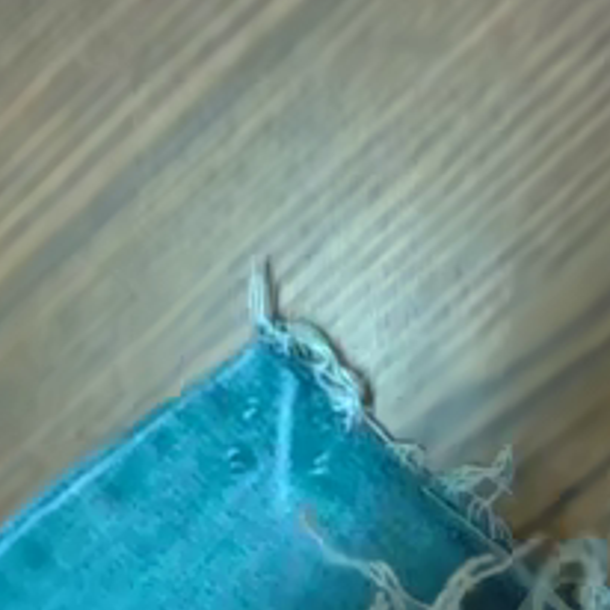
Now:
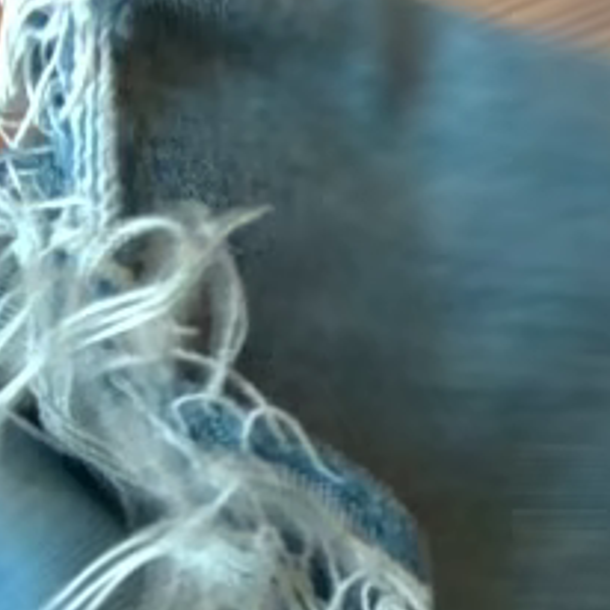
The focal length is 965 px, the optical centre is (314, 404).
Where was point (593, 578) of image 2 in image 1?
out of view
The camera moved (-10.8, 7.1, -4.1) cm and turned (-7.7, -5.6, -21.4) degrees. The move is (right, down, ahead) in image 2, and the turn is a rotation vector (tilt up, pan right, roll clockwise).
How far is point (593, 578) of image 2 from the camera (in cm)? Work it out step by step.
In image 1: out of view, so can't triangulate
Estimated depth ≈ 26.1 cm
